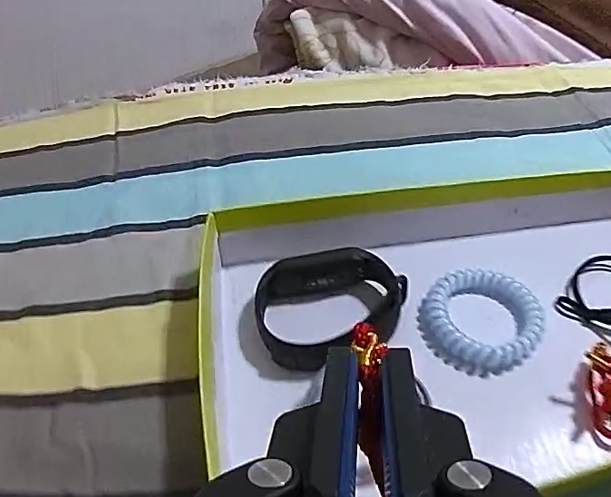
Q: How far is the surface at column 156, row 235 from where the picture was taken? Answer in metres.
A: 0.293
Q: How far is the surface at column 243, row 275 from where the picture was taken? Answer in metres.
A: 0.268
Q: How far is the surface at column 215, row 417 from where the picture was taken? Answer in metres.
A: 0.185
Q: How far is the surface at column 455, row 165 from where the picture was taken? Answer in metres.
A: 0.332
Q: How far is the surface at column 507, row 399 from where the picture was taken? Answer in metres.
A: 0.211
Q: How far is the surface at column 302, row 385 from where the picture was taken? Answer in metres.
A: 0.221
